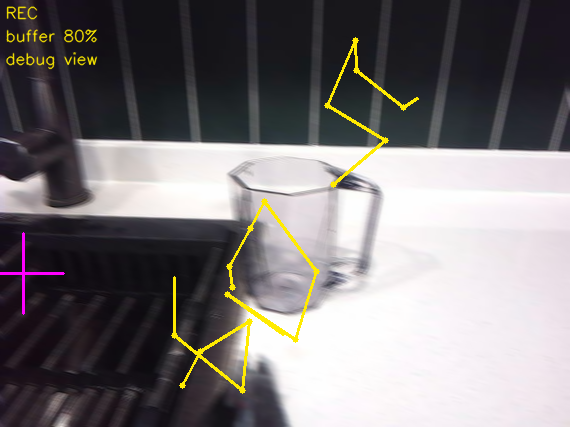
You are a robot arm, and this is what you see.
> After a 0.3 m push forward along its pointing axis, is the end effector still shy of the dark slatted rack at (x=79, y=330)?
No.
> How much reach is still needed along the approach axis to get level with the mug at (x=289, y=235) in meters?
0.161
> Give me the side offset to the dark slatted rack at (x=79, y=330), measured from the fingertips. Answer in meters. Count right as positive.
-0.193
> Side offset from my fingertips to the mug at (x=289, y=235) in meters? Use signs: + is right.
+0.005
